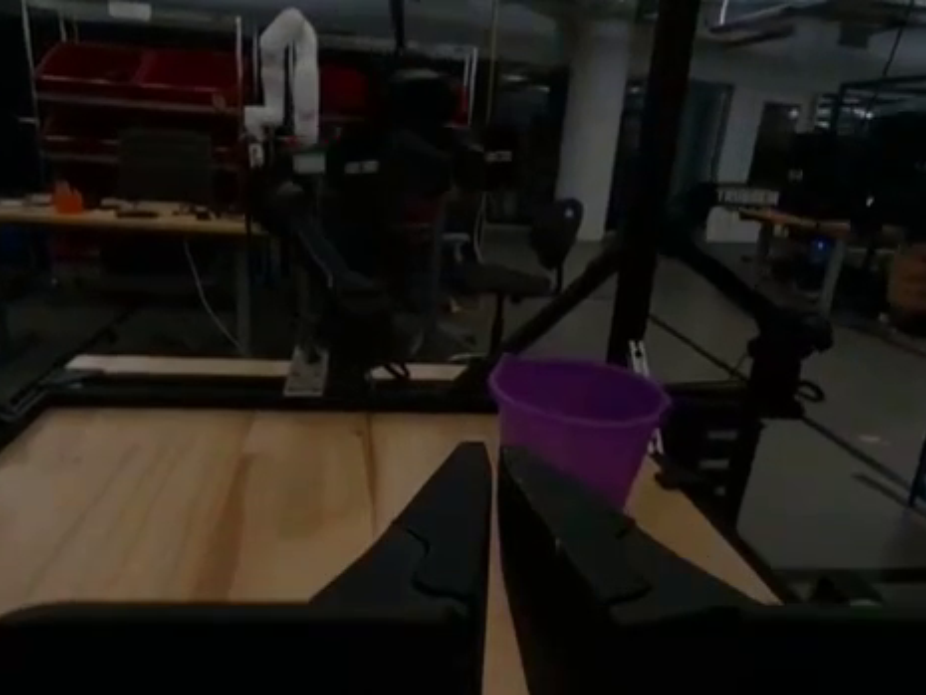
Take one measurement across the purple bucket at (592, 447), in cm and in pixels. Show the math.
True size ~ 15.0 cm
Edges: (490, 377), (646, 448)
Size in the image = sqrt((646 - 490)**2 + (448 - 377)**2) = 171 px
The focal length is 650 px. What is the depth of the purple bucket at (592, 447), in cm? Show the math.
Depth = focal length * true size / size in the image = 650 * 15.0 / 171 = 57.0 cm
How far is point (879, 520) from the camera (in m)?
2.316
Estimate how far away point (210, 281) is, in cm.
340.3
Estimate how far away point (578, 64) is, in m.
5.036
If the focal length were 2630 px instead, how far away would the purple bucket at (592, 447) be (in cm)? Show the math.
Depth = focal length * true size / size in the image = 2630 * 15.0 / 171 = 230.7 cm
